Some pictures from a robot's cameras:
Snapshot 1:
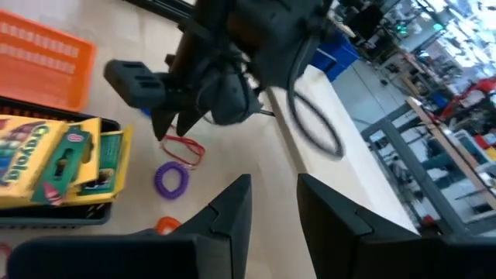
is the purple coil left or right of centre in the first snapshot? left
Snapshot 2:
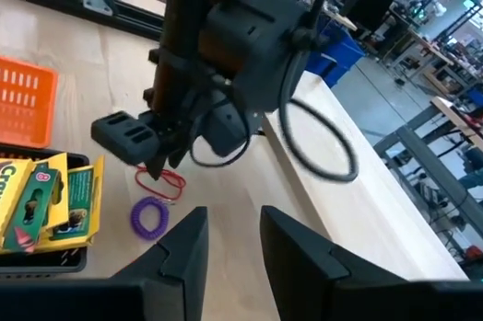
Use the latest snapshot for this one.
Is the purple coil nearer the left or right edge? left
